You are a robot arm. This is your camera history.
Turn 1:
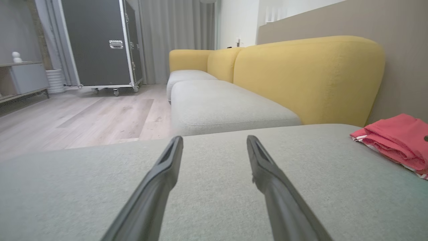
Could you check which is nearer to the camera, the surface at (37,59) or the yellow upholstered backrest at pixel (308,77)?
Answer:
yellow upholstered backrest at pixel (308,77)
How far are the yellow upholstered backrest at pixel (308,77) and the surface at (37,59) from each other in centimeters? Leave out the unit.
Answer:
357.9
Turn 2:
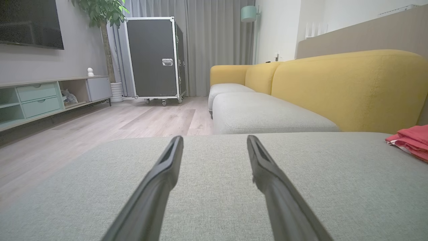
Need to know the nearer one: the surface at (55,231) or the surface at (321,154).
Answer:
surface at (55,231)
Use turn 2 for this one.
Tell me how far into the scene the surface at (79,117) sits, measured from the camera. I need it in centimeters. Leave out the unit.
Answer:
207.5
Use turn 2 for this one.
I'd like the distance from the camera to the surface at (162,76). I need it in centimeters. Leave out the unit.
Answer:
255.7
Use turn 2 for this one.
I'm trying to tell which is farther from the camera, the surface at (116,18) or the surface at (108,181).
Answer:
surface at (116,18)
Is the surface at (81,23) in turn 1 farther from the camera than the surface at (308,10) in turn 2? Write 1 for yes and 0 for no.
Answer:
1
